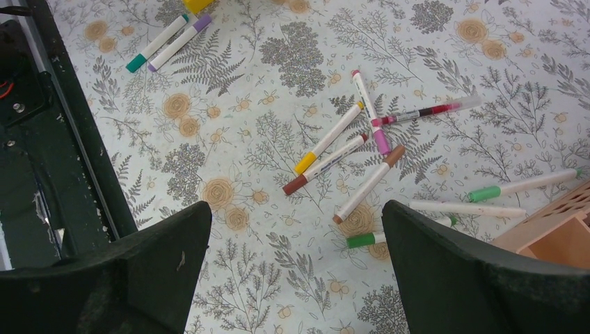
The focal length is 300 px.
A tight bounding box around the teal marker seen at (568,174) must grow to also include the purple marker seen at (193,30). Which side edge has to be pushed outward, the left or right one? Left
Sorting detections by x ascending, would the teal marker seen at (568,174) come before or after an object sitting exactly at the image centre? After
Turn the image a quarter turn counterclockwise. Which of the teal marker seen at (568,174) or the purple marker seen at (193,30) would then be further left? The purple marker
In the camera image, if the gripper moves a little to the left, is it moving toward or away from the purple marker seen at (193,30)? Toward
